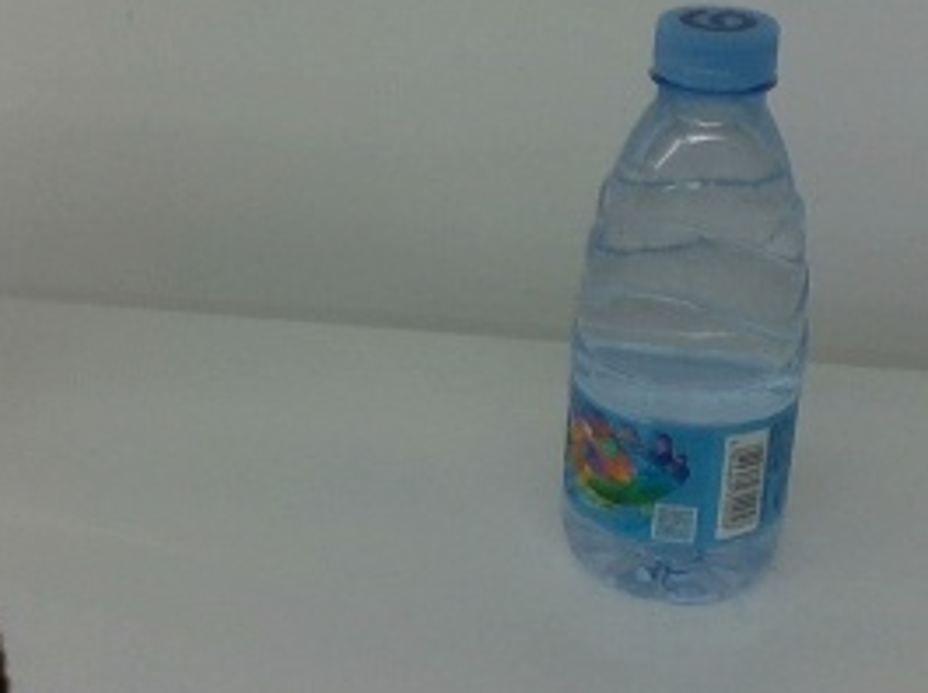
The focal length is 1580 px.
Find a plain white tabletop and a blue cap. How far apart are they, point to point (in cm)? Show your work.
Plain white tabletop: at (239, 621), depth ≈ 45.0 cm
Blue cap: at (716, 50), depth ≈ 42.5 cm
Difference across the image ≈ 20.6 cm
Depth difference = 45.0 - 42.5 = 2.5 cm
Total distance = √(difference across the image² + depth difference²) = √(20.6² + 2.5²) = 20.8 cm
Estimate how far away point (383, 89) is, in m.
0.649
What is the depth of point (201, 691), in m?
0.421
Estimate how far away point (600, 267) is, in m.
0.449
